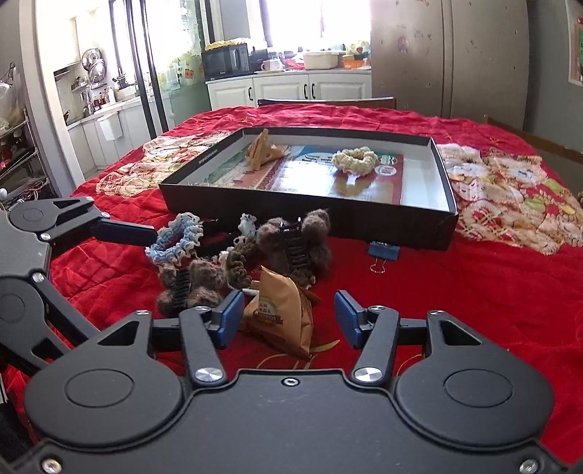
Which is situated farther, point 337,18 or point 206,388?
point 337,18

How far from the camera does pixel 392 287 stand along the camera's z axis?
7.70 inches

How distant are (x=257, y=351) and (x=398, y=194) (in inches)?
8.82

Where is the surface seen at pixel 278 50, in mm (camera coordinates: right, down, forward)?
(-91, -1463, 1884)

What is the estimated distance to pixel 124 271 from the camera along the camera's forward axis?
0.236m

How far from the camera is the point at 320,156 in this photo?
15.34 inches

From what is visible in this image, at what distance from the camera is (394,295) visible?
189 mm

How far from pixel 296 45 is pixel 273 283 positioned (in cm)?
239.8

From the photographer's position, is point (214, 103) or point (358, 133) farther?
point (214, 103)

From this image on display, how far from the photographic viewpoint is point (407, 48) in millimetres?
1060

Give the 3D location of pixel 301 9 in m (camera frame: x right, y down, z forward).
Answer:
(0.103, -1.866, 1.745)

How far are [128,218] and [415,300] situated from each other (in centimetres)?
34.7

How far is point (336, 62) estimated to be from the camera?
66.87 inches

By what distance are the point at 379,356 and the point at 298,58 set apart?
2.262 m

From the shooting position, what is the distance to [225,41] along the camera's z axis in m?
1.766

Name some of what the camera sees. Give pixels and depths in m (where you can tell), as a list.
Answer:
- blue scrunchie [175,237]
- brown paper packet [262,150]: 0.369 m
- cream scrunchie [355,160]: 0.316 m
- black tray [443,175]: 0.266 m
- blue binder clip [383,252]: 0.220 m

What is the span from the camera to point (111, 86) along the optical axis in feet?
9.172

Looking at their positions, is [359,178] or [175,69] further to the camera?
[175,69]
